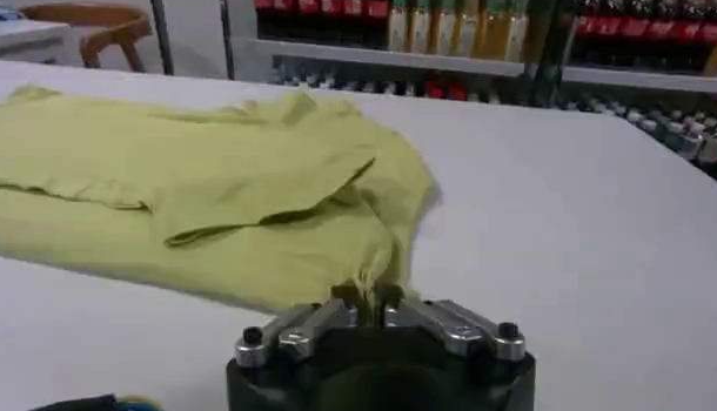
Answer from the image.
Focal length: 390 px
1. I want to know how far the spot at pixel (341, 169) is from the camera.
It's about 13.1 in away.
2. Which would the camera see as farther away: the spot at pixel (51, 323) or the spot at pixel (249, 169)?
The spot at pixel (249, 169) is deeper.
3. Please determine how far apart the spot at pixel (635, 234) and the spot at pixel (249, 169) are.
approx 12.8 in
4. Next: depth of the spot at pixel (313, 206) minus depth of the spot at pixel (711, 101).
Roughly -41.6 in.
